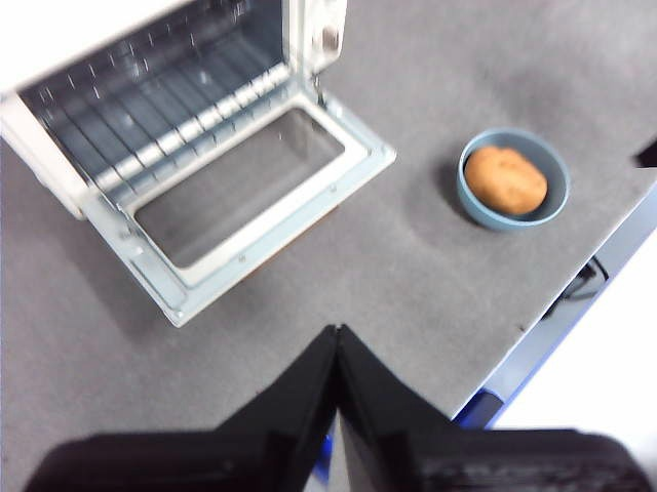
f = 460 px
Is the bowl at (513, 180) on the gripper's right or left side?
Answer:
right
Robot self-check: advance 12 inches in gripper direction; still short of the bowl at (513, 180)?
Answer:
yep
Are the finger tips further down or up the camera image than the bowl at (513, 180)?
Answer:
down
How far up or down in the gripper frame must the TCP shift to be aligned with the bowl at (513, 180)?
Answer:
1.5 inches down
